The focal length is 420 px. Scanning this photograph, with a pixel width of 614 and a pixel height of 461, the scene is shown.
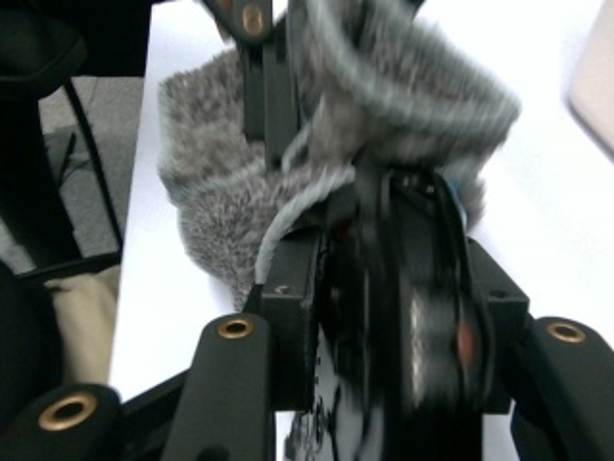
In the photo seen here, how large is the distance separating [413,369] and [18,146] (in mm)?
455

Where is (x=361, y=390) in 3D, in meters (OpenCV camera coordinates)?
(0.009, 0.026, 0.068)

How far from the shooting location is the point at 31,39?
33.1 cm

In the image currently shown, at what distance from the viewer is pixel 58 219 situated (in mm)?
490

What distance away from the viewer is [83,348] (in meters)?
0.318

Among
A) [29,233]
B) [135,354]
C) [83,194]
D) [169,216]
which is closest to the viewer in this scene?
[135,354]

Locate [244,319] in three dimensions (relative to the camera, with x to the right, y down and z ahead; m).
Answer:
(-0.010, 0.015, 0.072)

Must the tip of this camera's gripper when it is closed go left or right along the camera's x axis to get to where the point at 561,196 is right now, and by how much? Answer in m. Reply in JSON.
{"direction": "right", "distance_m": 0.143}

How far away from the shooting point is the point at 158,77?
35.3 centimetres

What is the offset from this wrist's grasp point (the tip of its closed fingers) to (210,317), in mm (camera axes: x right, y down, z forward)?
(-65, 38, 105)

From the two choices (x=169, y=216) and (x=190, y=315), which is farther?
(x=169, y=216)

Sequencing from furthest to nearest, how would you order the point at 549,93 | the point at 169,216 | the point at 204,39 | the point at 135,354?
the point at 204,39
the point at 549,93
the point at 169,216
the point at 135,354

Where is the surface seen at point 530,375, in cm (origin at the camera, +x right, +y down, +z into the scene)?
(3.7, 2.4, 6.6)

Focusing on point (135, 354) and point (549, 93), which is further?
point (549, 93)

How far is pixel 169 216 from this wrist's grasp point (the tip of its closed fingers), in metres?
0.180

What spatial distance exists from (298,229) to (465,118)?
0.049 m

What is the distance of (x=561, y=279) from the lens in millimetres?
215

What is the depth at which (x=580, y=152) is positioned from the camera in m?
0.271

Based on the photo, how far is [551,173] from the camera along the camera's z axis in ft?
0.857

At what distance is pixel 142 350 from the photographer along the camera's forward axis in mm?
209

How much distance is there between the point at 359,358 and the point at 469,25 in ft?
1.330

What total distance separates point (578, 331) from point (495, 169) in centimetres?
22.2

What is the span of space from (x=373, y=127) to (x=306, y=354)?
6.3 centimetres

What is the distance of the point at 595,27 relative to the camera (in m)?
0.253

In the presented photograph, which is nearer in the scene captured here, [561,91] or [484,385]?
[484,385]

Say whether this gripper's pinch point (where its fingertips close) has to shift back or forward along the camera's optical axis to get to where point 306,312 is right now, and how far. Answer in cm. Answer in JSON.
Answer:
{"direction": "back", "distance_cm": 3.8}

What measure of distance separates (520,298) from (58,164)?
1458 mm
